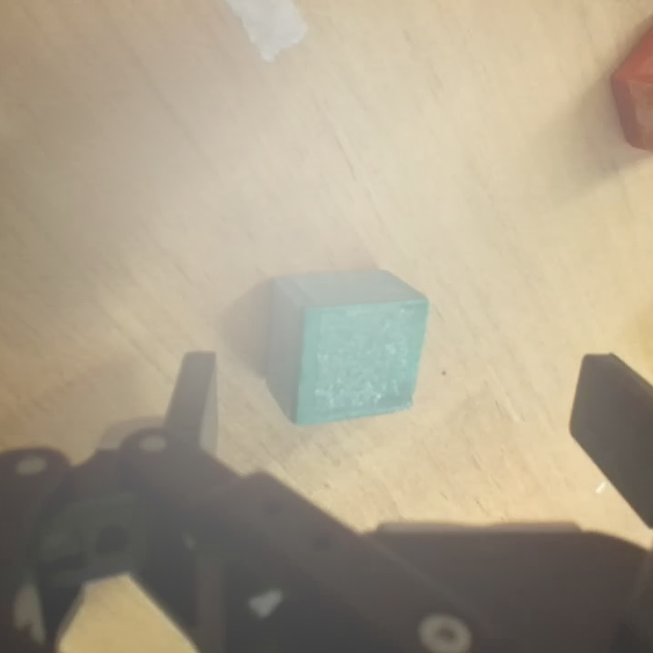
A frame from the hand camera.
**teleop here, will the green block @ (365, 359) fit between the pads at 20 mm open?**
no

